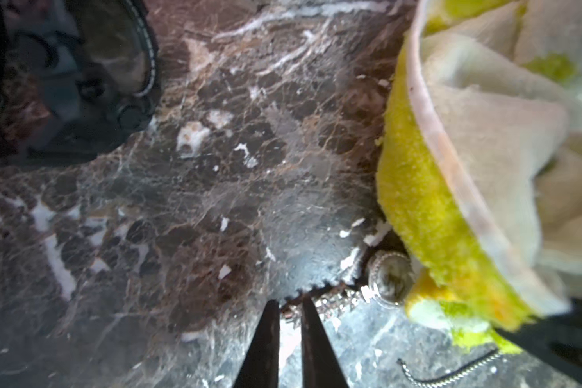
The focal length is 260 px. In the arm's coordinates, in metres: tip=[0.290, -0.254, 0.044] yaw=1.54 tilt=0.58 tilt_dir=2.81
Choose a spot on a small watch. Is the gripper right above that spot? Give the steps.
Small watch: at (371, 289)
Spot straight below the gripper: (276, 282)
Gap right in the picture ≈ 0.048 m
Gap up in the picture ≈ -0.007 m
Picture right, in the arm's axes = (cos(yaw), sin(yaw)) = (cos(1.54), sin(1.54)) = (0.031, 1.000)
Picture up, in the arm's axes = (-sin(yaw), cos(yaw)) = (-1.000, 0.031)
Move = gap right * picture right + gap up * picture up = 0.048 * (0.031, 1.000) + (-0.007) * (-1.000, 0.031) = (0.008, 0.048) m
Goal = tip + move = (0.290, -0.254) + (0.008, 0.048) = (0.298, -0.206) m
Length of the move = sqrt(0.008^2 + 0.048^2) = 0.049 m
Lined up (within 0.02 m)? 0.049 >= 0.02, so no
